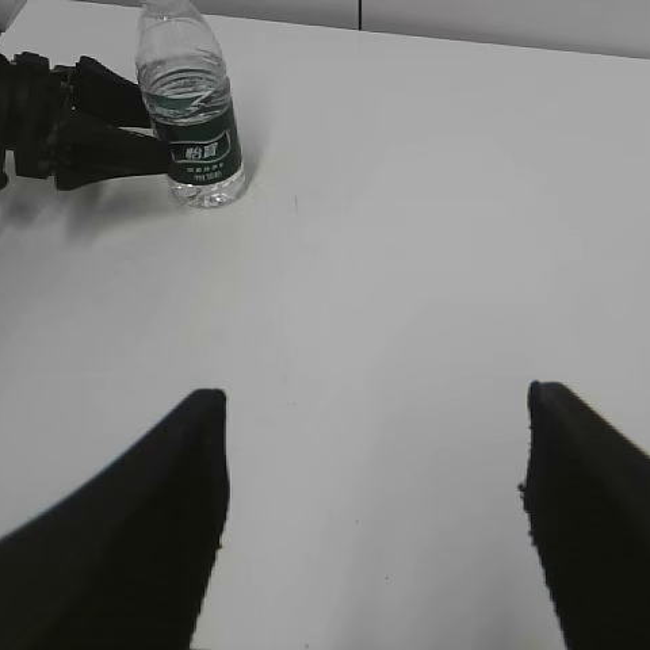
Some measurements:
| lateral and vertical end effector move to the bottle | Left 0.117 m, then up 0.002 m. |
